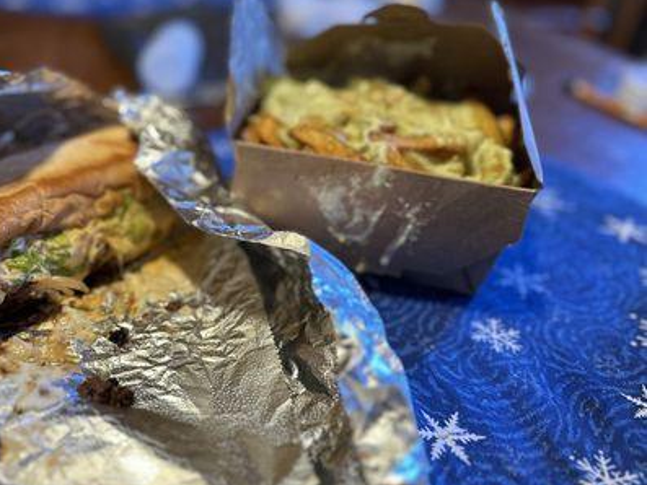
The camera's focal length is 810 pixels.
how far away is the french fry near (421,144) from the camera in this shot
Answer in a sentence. Looking through the camera, the french fry near (421,144) is about 43.2 cm away.
